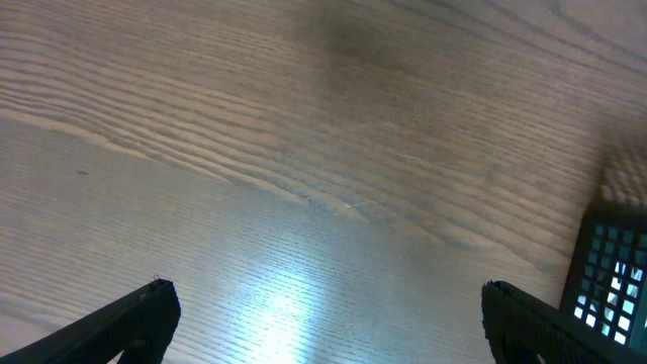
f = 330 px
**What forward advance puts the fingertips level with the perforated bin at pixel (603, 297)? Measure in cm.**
13.3 centimeters

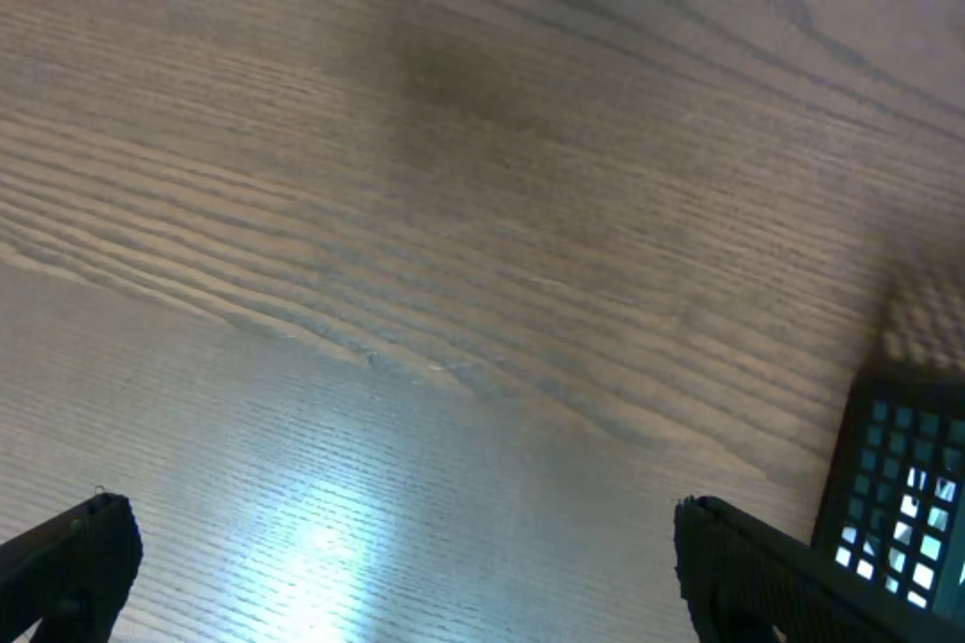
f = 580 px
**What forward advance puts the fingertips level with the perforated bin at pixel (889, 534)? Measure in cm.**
13.0 centimeters

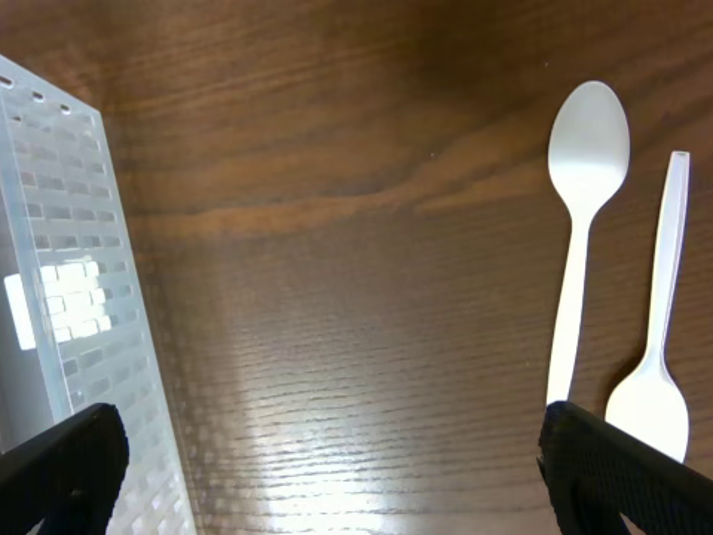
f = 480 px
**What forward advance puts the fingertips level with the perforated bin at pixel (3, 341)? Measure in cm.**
16.9 centimeters

